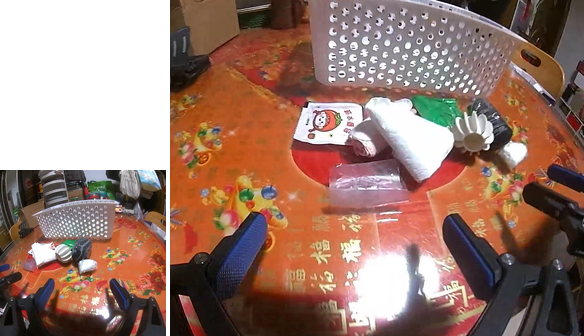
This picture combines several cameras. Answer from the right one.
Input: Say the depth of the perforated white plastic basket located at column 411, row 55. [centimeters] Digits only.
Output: 20.6
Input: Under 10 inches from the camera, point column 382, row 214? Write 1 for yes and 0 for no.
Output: 1
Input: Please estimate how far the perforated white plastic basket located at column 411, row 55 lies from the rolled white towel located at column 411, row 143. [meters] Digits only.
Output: 0.118
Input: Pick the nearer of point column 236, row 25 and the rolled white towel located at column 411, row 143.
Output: rolled white towel located at column 411, row 143
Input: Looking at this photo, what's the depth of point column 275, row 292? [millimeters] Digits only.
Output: 104
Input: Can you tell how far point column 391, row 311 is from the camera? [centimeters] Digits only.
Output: 11.1
